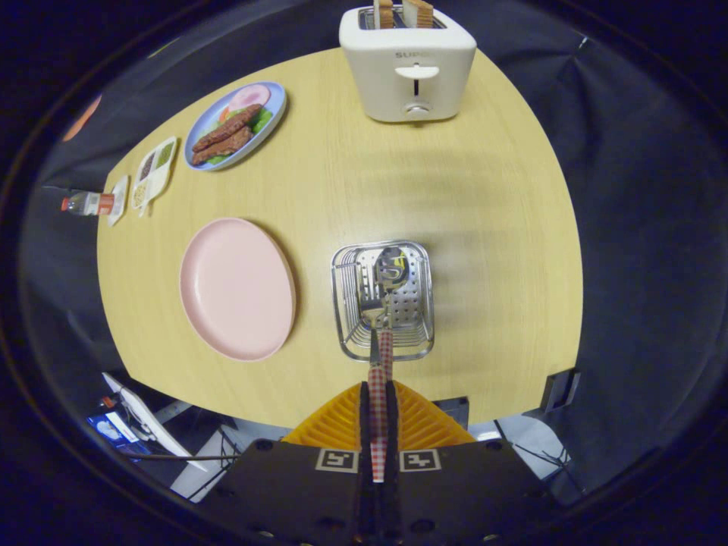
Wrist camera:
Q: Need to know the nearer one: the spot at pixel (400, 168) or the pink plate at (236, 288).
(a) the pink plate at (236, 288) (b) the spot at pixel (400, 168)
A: (b) the spot at pixel (400, 168)
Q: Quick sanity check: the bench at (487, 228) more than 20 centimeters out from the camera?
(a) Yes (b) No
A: (a) Yes
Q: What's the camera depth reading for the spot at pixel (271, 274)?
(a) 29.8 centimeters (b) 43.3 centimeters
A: (a) 29.8 centimeters
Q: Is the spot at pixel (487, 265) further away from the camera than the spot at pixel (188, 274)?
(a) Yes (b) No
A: (b) No
